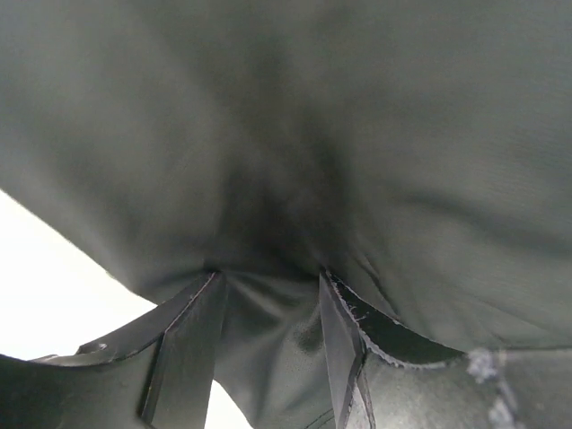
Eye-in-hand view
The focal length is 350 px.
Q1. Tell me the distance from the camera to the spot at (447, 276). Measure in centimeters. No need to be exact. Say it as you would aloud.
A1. Fifteen centimetres

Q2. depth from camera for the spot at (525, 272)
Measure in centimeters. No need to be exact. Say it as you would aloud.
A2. Fourteen centimetres

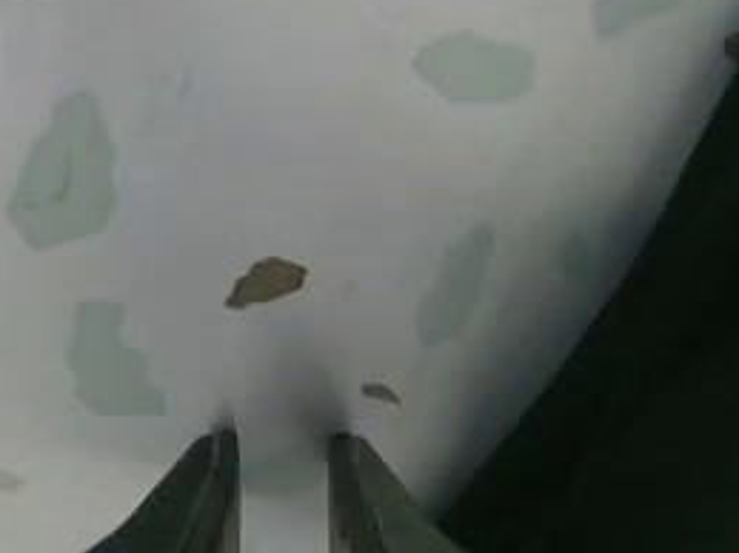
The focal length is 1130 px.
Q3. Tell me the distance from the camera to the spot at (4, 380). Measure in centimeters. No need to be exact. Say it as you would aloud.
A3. Fourteen centimetres

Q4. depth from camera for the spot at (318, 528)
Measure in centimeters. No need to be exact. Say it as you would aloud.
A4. Sixteen centimetres

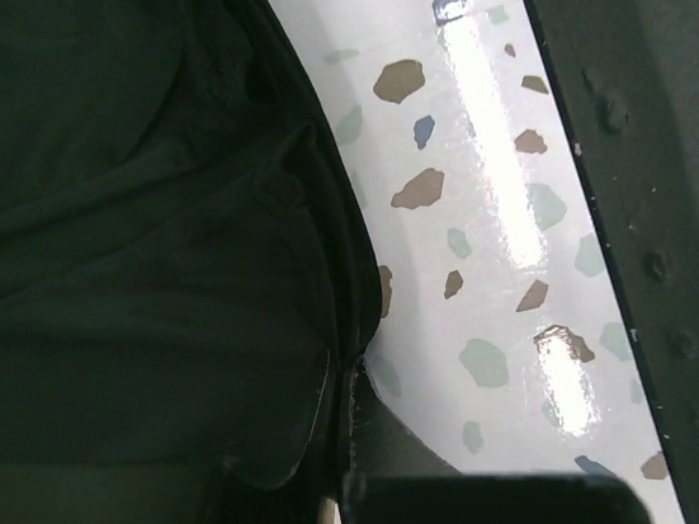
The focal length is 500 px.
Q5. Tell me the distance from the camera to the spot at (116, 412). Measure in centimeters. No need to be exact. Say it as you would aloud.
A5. Nineteen centimetres

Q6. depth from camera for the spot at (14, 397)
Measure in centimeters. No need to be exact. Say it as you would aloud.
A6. Twenty centimetres

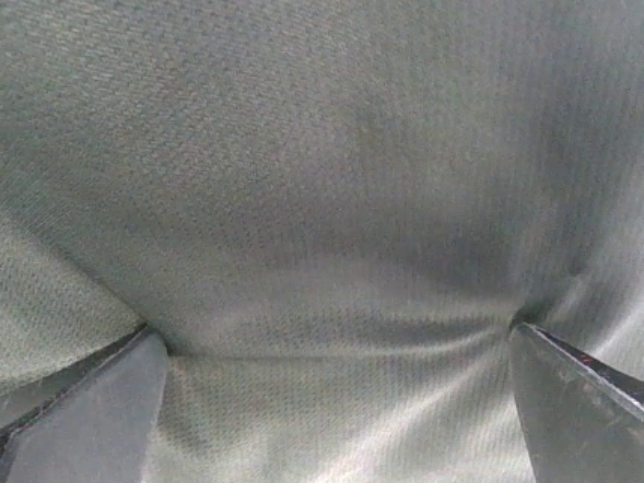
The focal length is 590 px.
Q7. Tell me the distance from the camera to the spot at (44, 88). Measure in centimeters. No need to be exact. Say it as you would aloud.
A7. Ten centimetres

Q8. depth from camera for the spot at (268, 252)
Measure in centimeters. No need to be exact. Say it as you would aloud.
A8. Thirteen centimetres

